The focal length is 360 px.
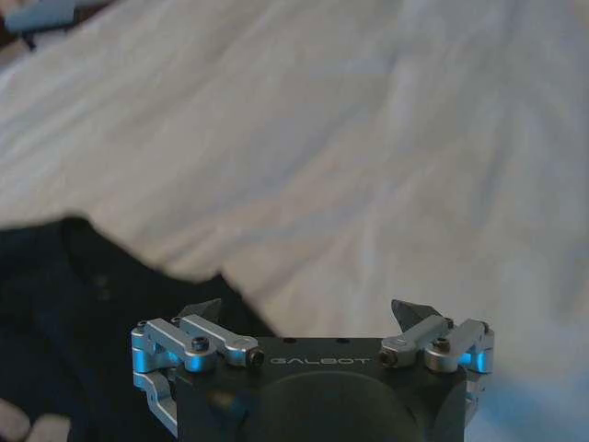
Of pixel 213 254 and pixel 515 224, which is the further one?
pixel 213 254

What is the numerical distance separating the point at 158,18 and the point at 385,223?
0.873 metres

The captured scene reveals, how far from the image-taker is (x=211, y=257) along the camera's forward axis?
30.9cm

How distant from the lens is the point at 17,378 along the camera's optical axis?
235mm

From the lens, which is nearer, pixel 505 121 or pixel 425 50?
pixel 505 121

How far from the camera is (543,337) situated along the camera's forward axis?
196 millimetres

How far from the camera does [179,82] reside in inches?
21.90

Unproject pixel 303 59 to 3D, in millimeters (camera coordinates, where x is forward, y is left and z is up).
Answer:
(524, -18, 238)

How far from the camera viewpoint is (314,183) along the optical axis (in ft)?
1.157

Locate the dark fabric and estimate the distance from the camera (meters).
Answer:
(82, 312), 0.277 meters

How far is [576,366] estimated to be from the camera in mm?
183

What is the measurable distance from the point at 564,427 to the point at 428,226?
0.148 m

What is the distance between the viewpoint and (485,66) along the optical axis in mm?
405

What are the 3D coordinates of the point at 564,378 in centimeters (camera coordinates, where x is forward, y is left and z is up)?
(18.2, -13.9, -7.9)

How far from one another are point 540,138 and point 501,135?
3.2cm

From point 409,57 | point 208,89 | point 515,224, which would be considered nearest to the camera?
point 515,224

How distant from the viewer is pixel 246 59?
0.577m

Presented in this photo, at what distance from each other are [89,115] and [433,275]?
53.1 cm
